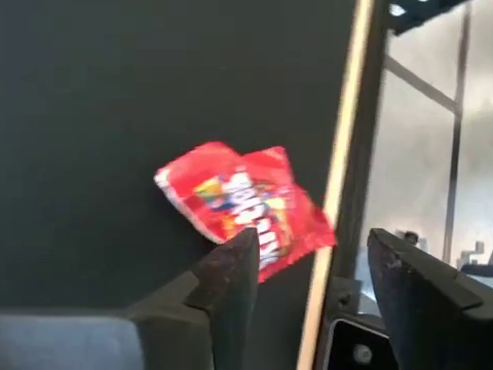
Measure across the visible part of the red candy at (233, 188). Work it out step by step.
True size ≈ 6.4 cm
Edges: (206, 144), (282, 267)
Size in pixels = √((282 - 206)² + (267 - 144)²) = 145 px
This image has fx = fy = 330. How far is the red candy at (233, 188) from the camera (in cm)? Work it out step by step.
Distance from the camera = focal length × true size / size in pixels = 330 × 6.4 / 145 = 14.6 cm
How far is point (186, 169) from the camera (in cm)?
12.8
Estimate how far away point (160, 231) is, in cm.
13.9
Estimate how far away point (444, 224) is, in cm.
171.4
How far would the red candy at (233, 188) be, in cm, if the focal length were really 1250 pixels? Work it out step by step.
Distance from the camera = focal length × true size / size in pixels = 1250 × 6.4 / 145 = 55.2 cm
